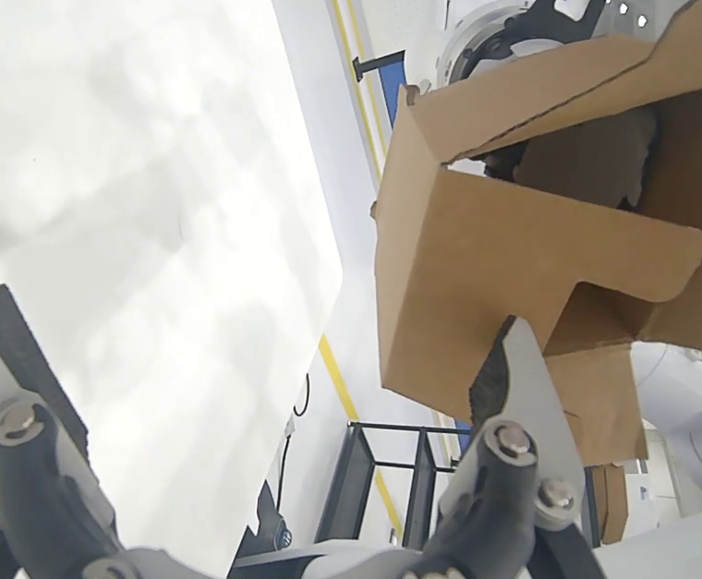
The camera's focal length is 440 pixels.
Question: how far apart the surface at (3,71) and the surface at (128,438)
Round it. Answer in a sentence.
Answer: The surface at (3,71) and the surface at (128,438) are 25cm apart.

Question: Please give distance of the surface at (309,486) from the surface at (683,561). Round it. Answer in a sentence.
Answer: The estimated distance from the surface at (683,561) to the surface at (309,486) is 171cm.

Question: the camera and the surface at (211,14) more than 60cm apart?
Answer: Nope.

